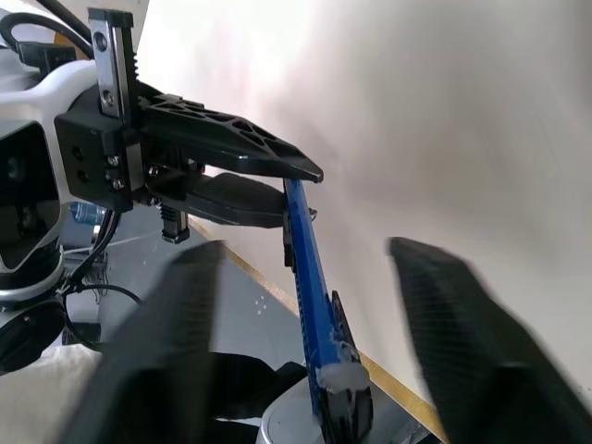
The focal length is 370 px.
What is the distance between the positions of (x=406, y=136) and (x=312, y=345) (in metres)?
0.106

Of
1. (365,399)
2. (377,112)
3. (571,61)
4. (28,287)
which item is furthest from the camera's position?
(28,287)

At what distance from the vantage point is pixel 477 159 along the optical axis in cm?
12.8

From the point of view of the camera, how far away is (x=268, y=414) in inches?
13.49

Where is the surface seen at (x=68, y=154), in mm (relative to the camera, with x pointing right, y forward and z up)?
(-85, 139, 25)

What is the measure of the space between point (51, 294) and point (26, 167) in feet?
0.775

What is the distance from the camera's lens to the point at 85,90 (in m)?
0.146

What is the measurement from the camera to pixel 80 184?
14.4cm

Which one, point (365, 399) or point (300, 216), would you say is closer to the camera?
point (365, 399)

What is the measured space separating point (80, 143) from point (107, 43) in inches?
1.46

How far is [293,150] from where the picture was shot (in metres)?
0.141

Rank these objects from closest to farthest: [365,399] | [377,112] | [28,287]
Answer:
[365,399] < [377,112] < [28,287]

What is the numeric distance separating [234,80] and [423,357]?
251 mm

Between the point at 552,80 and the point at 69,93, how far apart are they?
0.556 feet

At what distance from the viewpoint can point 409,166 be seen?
0.150 metres

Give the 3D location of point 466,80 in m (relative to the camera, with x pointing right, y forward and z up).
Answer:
(0.065, 0.133, 0.051)

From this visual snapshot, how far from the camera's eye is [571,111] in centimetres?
10.7

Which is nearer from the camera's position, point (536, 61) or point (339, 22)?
point (536, 61)

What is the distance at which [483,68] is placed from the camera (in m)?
0.129

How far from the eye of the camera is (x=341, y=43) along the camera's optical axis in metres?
0.189

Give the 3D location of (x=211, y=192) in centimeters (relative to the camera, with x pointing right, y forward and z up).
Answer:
(-3.2, 15.0, 1.1)

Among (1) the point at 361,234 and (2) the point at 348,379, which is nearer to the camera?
(2) the point at 348,379

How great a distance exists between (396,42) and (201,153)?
100 mm
